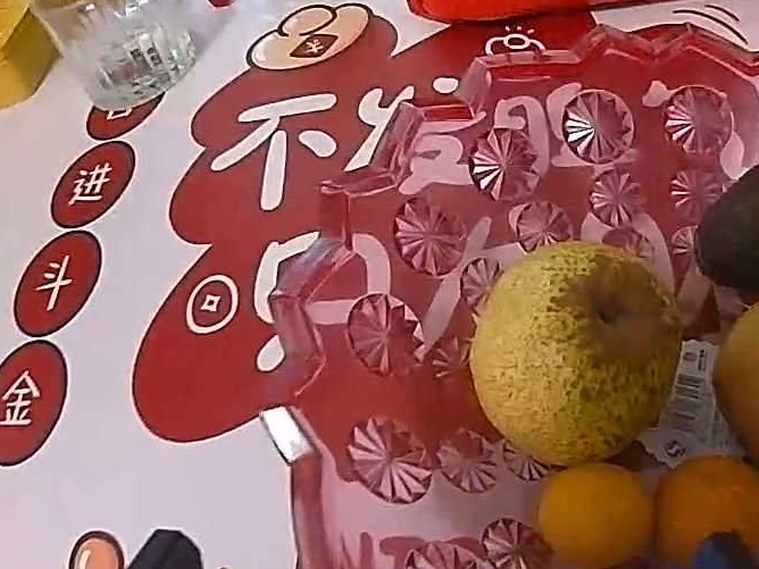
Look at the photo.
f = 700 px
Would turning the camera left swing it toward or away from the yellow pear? away from
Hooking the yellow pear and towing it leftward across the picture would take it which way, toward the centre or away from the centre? toward the centre
